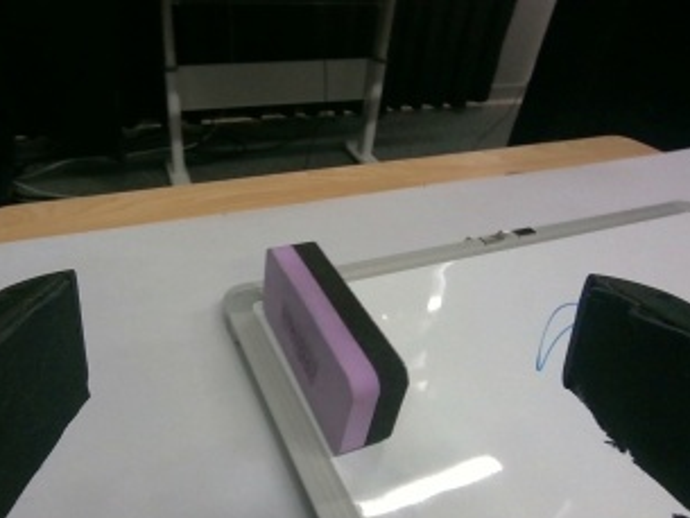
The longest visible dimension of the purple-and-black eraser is 11 centimetres.
